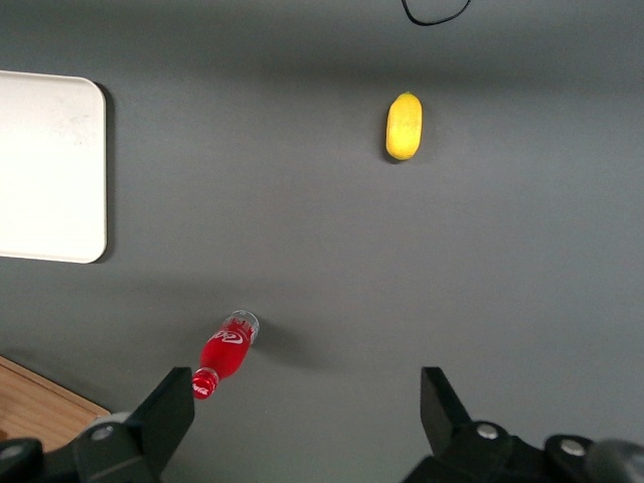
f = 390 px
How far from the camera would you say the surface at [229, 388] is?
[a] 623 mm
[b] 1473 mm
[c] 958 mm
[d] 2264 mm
[a]
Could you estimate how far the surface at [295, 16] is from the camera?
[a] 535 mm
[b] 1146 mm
[a]
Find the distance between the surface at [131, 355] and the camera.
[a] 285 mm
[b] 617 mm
[b]
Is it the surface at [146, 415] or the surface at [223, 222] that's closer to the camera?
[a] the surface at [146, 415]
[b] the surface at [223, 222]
[a]
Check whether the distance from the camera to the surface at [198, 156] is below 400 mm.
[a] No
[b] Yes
[a]
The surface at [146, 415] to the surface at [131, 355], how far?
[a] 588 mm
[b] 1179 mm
[a]
